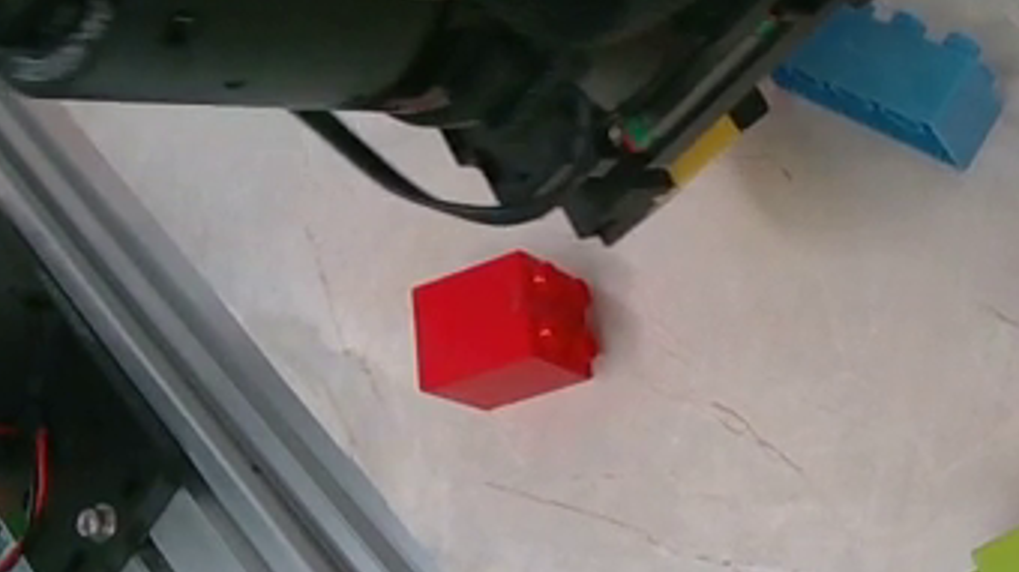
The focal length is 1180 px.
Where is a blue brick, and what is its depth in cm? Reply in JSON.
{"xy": [879, 73], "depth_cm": 28.8}
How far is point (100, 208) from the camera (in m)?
0.468
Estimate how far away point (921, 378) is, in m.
0.297
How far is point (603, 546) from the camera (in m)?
0.326
